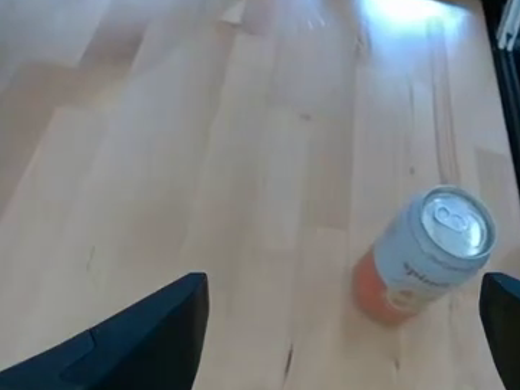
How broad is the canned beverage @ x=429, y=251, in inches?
Somewhere near 2.4 in.
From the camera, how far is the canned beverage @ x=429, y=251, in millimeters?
296 mm.
